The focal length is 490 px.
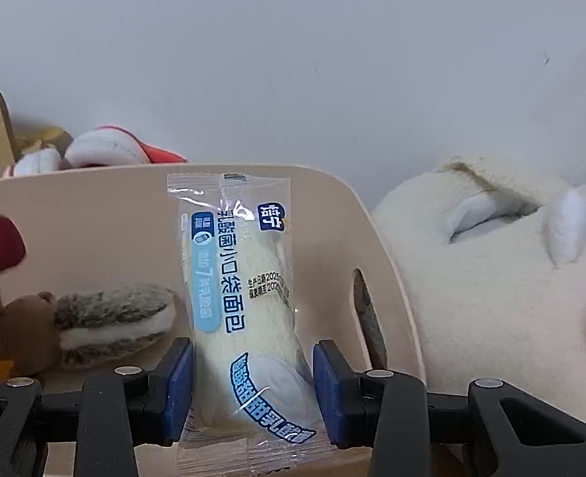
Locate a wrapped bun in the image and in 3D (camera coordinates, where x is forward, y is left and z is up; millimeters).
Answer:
(251, 327), at (138, 12, -25)

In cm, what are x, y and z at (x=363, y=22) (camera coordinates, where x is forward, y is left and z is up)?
(37.0, -5.9, 17.2)

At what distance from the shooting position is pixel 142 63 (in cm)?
41.7

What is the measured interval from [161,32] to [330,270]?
0.837ft

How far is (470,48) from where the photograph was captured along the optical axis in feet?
1.20

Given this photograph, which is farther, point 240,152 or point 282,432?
point 240,152

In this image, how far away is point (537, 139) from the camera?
0.40 meters

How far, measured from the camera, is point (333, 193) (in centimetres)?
29.6

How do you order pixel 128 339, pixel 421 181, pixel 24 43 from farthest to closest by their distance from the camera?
pixel 24 43 → pixel 421 181 → pixel 128 339

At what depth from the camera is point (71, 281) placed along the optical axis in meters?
0.34

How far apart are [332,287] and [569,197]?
0.16m

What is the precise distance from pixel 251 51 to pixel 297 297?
0.21 m

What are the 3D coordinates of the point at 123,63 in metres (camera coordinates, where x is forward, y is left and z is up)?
(0.418, 0.154, 0.161)

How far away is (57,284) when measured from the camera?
335mm

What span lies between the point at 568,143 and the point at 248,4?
30.6cm

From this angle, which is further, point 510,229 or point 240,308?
point 510,229

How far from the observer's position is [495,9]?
13.55 inches

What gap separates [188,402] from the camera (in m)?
0.11
